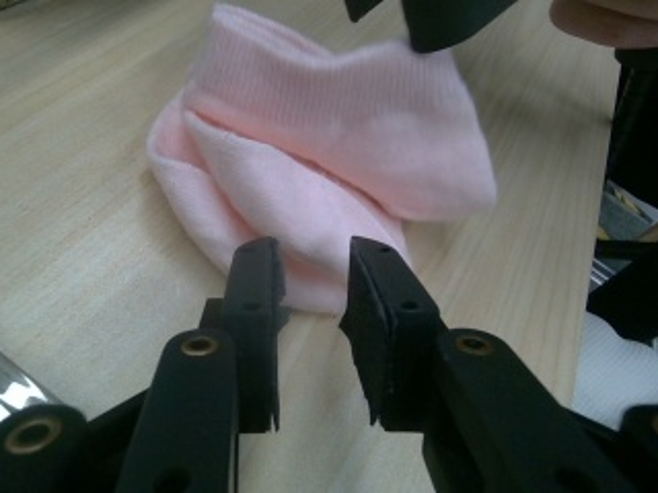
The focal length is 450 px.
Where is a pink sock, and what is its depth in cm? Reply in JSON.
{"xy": [317, 144], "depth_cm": 11.7}
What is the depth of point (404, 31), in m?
0.225
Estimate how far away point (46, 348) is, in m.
0.104
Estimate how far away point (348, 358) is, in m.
0.128
